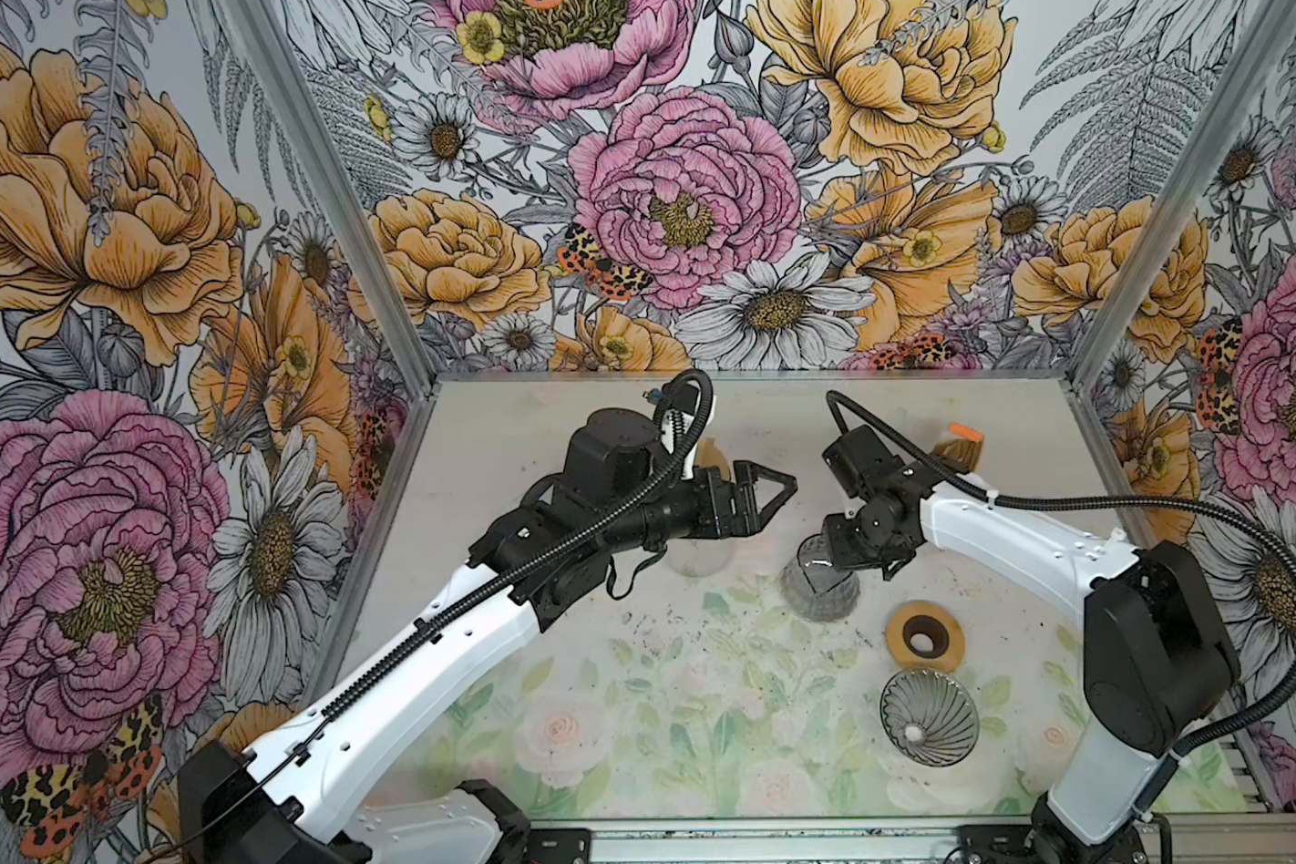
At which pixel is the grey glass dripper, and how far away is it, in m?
(929, 714), 0.829 m
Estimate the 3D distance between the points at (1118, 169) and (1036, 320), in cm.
27.8
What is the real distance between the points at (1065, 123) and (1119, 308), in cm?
35.5
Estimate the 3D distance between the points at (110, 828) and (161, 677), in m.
0.132
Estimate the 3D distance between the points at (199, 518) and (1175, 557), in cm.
92.7
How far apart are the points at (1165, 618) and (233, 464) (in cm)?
95.3
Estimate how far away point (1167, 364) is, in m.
1.059
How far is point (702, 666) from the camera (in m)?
0.902
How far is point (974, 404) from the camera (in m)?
1.228
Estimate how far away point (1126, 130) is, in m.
0.958
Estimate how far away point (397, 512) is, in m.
1.057
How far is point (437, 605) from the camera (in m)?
0.482
